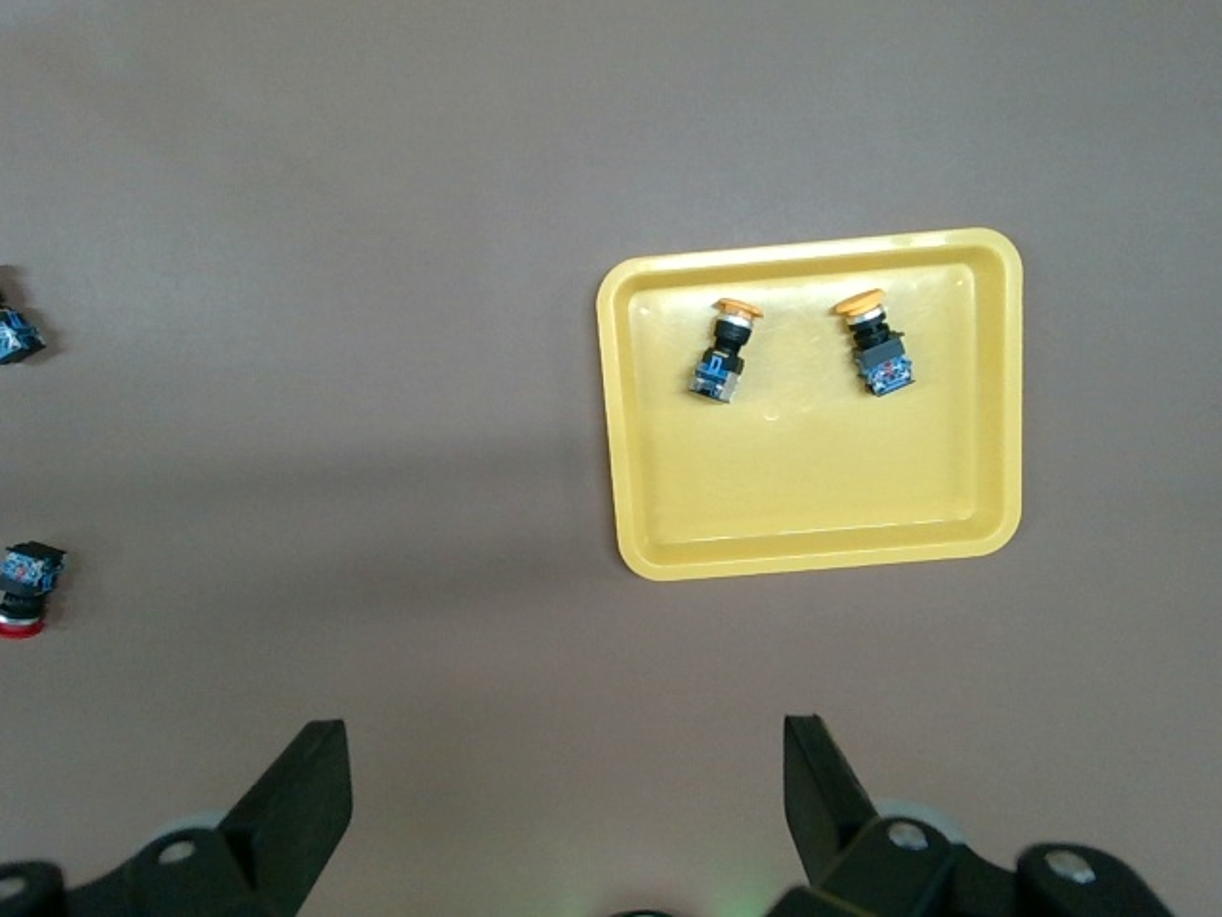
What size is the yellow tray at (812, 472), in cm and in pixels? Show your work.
Physical size ≈ 33.0 cm
Edges: (608, 422), (1019, 388)
Size in pixels = √((1019 − 608)² + (422 − 388)²) = 412 px
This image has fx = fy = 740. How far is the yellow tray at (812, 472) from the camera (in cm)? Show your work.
Depth = focal length × physical size ÷ size in pixels = 740 × 33.0 ÷ 412 = 59.3 cm
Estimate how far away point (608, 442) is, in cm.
62.5
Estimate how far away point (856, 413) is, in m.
0.616
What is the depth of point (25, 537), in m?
0.651
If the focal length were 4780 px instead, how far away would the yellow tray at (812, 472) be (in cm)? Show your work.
Depth = focal length × physical size ÷ size in pixels = 4780 × 33.0 ÷ 412 = 382.9 cm
